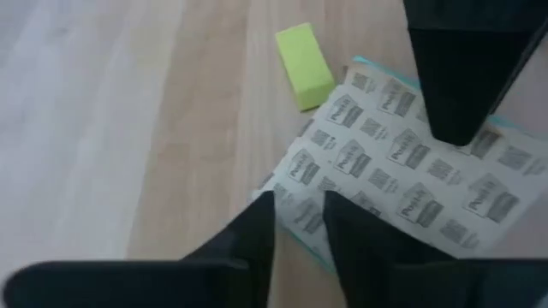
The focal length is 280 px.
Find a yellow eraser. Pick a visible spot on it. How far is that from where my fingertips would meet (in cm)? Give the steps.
Where the fingertips would meet: pixel (302, 205), depth: about 11.0 cm
Yellow eraser: pixel (311, 77), depth: about 12.9 cm
Forward = object depth - fingertip depth = 12.9 - 11.0 = 1.9 cm
Right of the fingertips: about 0.6 cm
Down from the fingertips: about -5.6 cm
Straight-line distance = sqrt(forward^2 + right^2 + down^2) = sqrt(1.9^2 + 0.6^2 + (-5.6)^2) = 5.9 cm
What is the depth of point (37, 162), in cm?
14.6
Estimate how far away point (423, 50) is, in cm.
7.5
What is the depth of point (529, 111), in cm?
10.6
